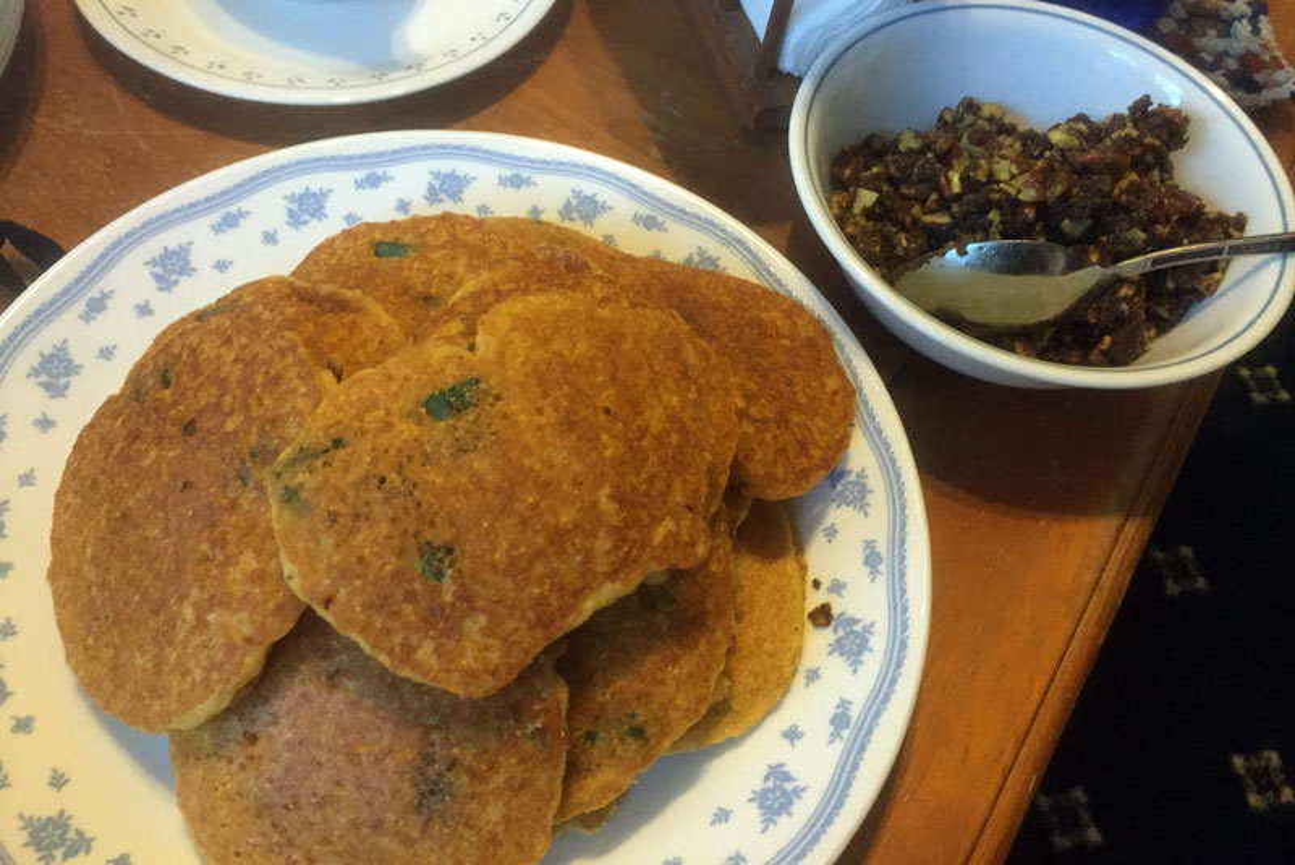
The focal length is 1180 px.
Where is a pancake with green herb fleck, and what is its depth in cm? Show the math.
Position in the image: (504, 485)
Edges: (293, 588), (724, 374)
Apparent size = √((724 − 293)² + (588 − 374)²) = 481 px
Physical size ≈ 12.0 cm
Depth = focal length × physical size / apparent size = 1180 × 12.0 / 481 = 29.4 cm
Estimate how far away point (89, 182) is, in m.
0.428
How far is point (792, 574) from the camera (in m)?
0.356
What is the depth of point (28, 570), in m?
0.349
